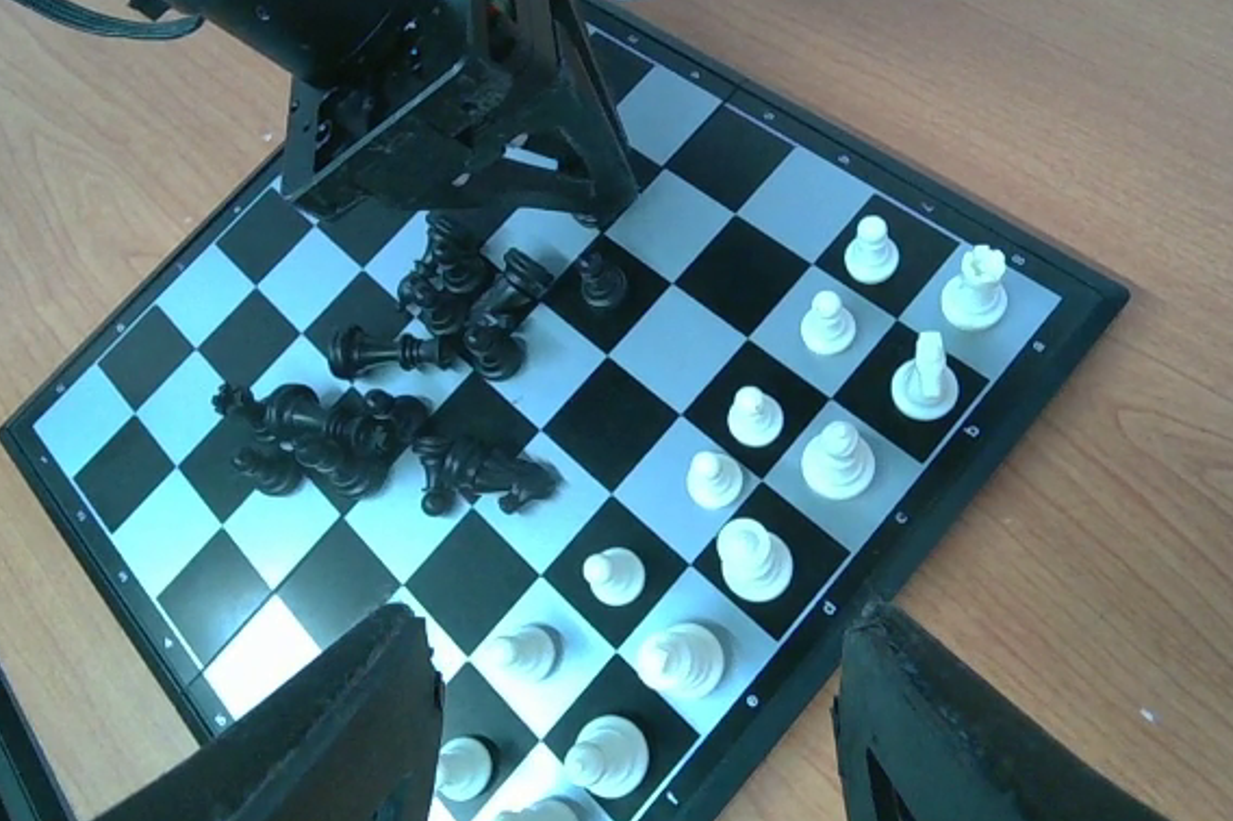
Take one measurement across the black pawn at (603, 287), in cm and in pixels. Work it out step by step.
Real size ≈ 1.8 cm
Edge pixels: (597, 254), (608, 309)
Size in the image = sqrt((608 - 597)^2 + (309 - 254)^2) = 56 px
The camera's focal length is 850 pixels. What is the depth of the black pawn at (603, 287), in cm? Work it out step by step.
Depth = focal length * real size / size in the image = 850 * 1.8 / 56 = 27.3 cm
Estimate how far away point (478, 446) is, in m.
0.26
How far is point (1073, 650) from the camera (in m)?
0.23
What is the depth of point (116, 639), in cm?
29.5
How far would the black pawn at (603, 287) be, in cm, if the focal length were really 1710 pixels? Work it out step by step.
Depth = focal length * real size / size in the image = 1710 * 1.8 / 56 = 55.0 cm
